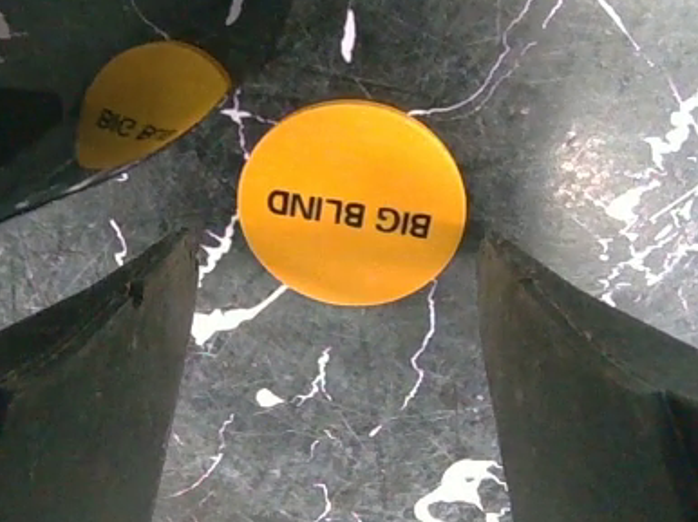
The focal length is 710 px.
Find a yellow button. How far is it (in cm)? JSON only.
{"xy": [353, 205], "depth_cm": 14.9}
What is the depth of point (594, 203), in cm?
14.7
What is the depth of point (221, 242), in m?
0.160
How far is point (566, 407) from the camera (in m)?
0.090
